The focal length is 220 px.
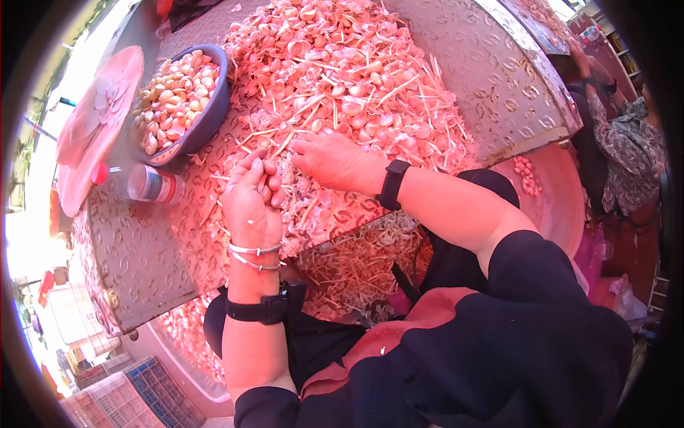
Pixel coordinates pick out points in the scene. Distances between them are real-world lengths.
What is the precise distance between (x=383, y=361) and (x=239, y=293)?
0.20 metres

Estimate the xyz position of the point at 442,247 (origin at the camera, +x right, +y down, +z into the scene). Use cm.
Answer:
(16.9, 4.1, 33.7)

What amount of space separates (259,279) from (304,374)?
203 mm

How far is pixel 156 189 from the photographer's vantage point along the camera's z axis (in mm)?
293

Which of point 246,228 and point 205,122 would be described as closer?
point 246,228

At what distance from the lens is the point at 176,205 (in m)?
0.39

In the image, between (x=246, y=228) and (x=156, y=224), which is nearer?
(x=246, y=228)

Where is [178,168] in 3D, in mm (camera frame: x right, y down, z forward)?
(-371, -123, 391)

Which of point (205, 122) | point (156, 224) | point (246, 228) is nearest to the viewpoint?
point (246, 228)

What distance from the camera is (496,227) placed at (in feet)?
0.65

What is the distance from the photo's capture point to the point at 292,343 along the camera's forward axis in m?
0.29

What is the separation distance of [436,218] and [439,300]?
0.11m

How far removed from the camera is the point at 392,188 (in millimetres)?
264

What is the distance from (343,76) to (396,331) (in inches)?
15.93

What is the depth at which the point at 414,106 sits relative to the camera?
336 millimetres

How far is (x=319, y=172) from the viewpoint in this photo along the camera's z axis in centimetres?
29.3

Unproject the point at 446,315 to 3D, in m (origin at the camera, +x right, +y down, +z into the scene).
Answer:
(0.138, 0.121, 0.245)

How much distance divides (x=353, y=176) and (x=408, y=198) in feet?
0.26

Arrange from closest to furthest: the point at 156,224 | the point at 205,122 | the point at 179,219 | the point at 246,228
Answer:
the point at 246,228
the point at 205,122
the point at 156,224
the point at 179,219

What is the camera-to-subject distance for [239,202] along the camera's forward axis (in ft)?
0.69

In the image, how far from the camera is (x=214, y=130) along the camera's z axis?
368 mm

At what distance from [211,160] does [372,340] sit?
448mm
